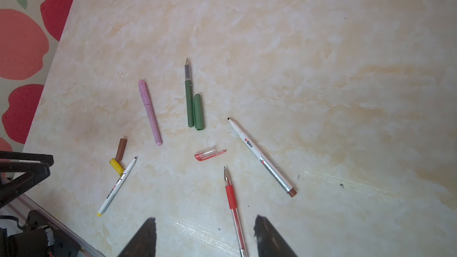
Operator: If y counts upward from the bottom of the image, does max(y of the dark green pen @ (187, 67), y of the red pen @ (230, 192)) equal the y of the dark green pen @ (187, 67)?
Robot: Yes.
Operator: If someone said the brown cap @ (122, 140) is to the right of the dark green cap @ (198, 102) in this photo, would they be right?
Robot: No.
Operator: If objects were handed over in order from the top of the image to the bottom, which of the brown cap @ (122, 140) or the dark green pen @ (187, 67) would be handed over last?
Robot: The brown cap.
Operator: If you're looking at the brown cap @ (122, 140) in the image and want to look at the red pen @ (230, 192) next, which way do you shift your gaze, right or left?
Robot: Right.
